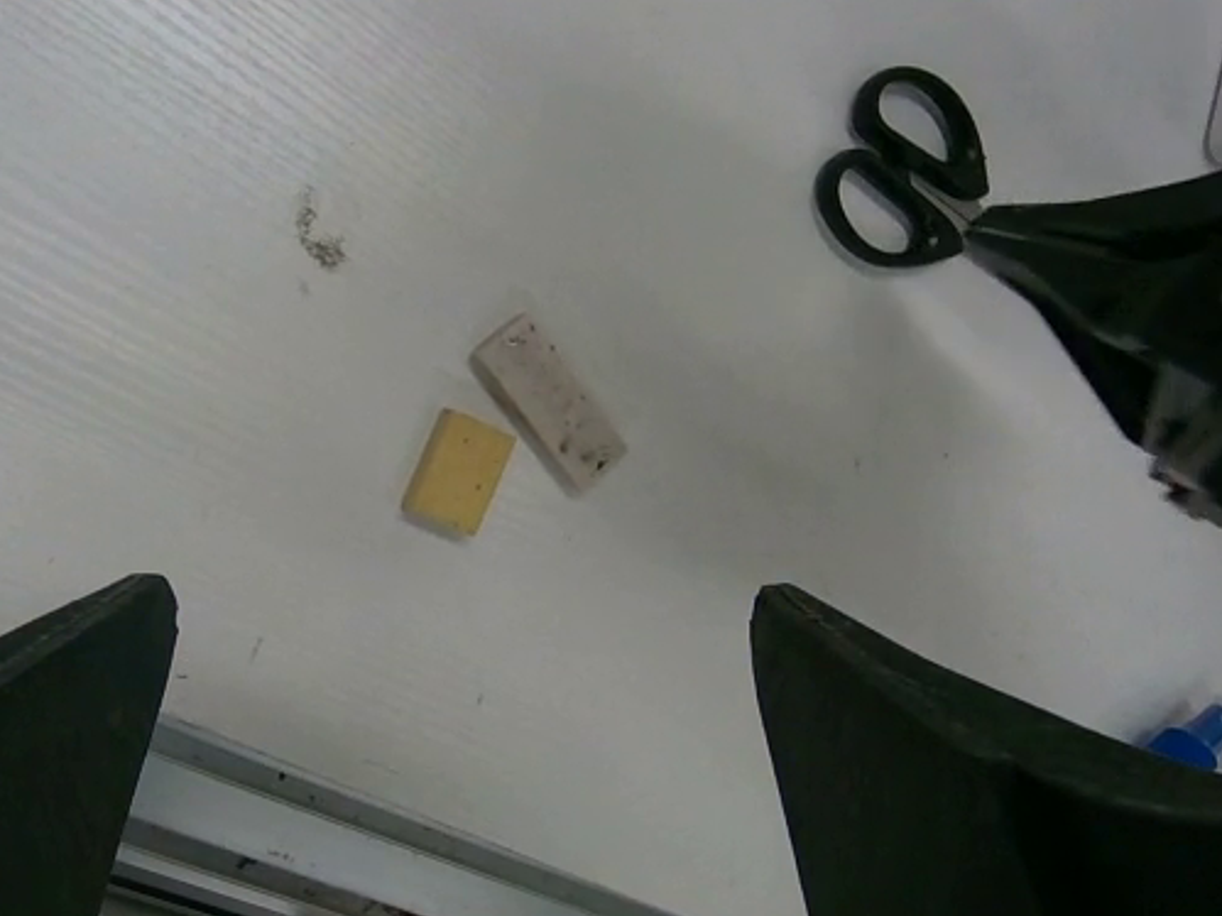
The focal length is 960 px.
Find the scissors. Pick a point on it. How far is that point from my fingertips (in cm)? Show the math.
Where the fingertips would meet: at (455, 596), depth ≈ 14.9 cm
Scissors: at (934, 192), depth ≈ 32.5 cm
Forward = object depth - fingertip depth = 32.5 - 14.9 = 17.6 cm
Right of the fingertips ≈ 15.7 cm
Down from the fingertips ≈ -11.8 cm
Straight-line distance = √(forward² + right² + down²) = √(17.6² + 15.7² + (-11.8)²) = 26.4 cm
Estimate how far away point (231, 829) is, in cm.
28.9
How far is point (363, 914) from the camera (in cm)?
31.4
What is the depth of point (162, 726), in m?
0.273
